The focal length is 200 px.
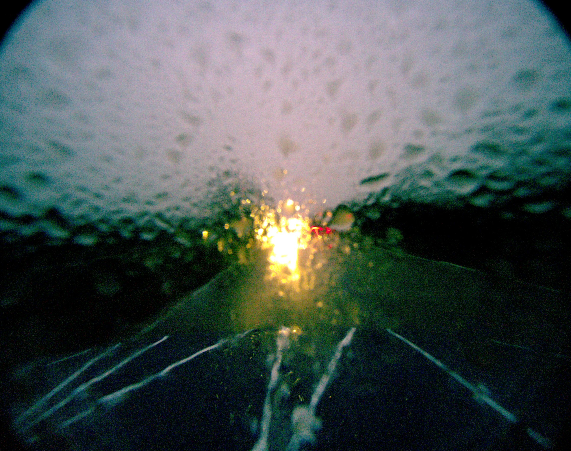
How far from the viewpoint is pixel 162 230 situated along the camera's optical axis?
1198 inches

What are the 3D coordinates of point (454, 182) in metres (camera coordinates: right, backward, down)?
(11.21, -13.37, -3.01)

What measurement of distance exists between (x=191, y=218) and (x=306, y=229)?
106 feet

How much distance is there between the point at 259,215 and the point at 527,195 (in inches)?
1676

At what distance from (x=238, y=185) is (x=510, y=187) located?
930 inches

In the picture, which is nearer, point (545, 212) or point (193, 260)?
point (545, 212)

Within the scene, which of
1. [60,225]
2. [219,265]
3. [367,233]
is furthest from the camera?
[367,233]

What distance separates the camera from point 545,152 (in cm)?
865

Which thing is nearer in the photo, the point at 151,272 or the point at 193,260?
the point at 151,272

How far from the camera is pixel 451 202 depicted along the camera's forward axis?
13782 millimetres

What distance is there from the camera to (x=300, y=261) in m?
9.13

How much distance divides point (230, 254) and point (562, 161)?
1566 centimetres

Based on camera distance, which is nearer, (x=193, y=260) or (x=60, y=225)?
(x=60, y=225)

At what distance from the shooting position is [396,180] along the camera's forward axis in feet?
66.3

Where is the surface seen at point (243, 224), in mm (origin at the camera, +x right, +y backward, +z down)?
(-7640, -35770, -526)

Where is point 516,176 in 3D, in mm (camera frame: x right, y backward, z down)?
(11047, -9646, -2438)

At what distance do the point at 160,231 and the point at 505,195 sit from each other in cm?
3617

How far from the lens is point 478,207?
35.5 feet

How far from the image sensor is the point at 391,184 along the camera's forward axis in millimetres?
22583

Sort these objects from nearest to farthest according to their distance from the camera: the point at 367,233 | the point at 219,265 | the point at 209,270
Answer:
the point at 209,270, the point at 219,265, the point at 367,233

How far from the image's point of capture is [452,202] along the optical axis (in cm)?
1241

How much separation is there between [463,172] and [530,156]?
337cm

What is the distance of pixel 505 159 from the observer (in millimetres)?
10392
